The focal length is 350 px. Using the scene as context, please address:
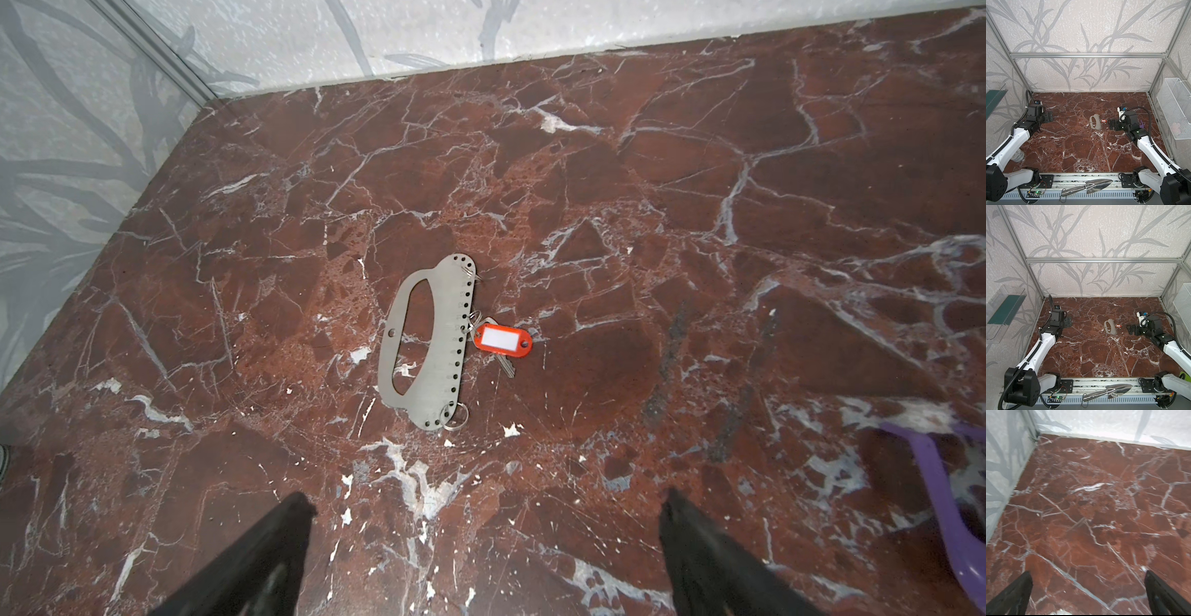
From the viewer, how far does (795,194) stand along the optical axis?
0.866 ft

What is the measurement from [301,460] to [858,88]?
545 mm

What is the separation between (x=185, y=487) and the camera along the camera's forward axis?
324 mm

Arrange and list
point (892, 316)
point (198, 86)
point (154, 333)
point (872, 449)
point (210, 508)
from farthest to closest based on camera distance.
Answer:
point (198, 86)
point (154, 333)
point (210, 508)
point (892, 316)
point (872, 449)

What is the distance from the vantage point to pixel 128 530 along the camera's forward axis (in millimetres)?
325

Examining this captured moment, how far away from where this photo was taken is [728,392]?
0.745 ft

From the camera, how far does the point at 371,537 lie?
258 mm

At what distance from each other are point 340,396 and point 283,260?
0.625 feet

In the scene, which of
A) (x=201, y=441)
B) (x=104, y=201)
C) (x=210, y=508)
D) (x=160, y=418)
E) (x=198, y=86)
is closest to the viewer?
(x=210, y=508)

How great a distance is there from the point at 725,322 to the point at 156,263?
673mm

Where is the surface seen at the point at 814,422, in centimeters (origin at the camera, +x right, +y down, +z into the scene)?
(20.1, 6.3, 20.8)

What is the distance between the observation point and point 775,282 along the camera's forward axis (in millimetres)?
245

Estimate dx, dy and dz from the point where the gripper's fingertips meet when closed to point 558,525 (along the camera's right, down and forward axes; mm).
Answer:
(52, 81, 132)

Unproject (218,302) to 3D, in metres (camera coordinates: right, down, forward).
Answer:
(-0.311, -0.009, 0.414)

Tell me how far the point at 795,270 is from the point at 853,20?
0.248 meters

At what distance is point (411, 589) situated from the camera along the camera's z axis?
9.31 inches

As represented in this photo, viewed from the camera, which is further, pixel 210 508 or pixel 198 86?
pixel 198 86

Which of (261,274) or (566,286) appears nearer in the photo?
(566,286)

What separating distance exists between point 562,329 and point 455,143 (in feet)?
0.813

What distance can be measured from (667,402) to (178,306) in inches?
21.48

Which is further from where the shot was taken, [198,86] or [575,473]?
[198,86]

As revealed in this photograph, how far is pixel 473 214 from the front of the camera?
0.350 m

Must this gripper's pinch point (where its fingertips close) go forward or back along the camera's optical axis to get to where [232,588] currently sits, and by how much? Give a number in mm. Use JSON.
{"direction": "back", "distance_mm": 29}

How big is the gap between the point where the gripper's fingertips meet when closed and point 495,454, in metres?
0.168

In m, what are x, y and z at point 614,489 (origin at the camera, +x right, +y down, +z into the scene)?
(0.087, 0.109, 0.224)

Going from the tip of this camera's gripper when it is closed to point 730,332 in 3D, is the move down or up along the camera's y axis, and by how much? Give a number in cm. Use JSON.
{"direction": "up", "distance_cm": 3.7}

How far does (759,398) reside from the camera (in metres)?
0.221
